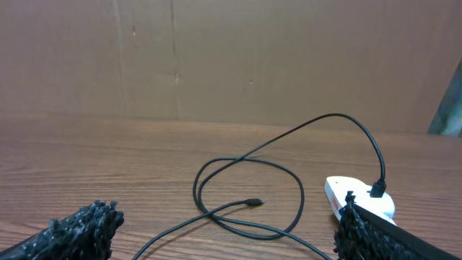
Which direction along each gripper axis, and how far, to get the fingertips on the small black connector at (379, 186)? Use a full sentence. The fingertips will meet the small black connector at (379, 186) after a gripper-frame move of 18.6 centimetres right, 11.5 centimetres down and 16.4 centimetres forward.
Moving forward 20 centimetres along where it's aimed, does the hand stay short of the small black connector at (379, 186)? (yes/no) no
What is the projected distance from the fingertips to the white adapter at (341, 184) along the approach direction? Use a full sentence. Along where the gripper points, the separation between its tips and the white adapter at (341, 184) is 22.4 centimetres.
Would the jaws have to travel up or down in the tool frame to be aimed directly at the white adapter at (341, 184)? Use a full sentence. In the gripper frame, pointing straight at the white adapter at (341, 184) requires the gripper to move down.
